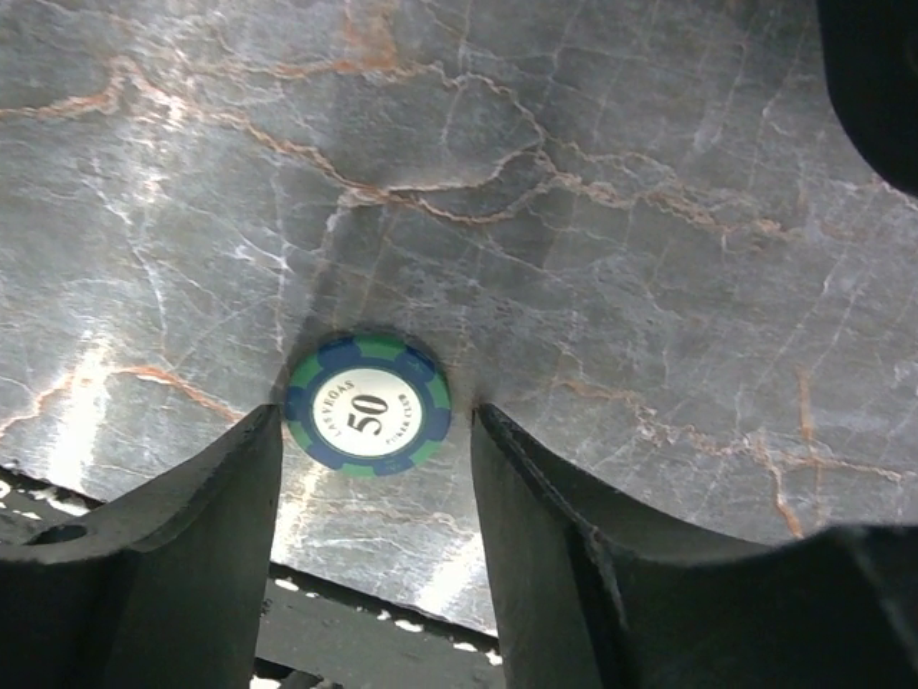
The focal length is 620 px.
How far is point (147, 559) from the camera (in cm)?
6.3
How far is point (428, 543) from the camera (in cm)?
17.5
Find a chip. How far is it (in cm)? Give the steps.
Position in the image: (366, 401)
Endpoints: (286, 405), (449, 405)
Span in the image = 449 - 286 = 163 px
Physical span ≈ 3.9 cm
Depth = focal length × physical span / span in the image = 620 × 3.9 / 163 = 14.8 cm
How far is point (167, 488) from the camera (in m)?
0.093
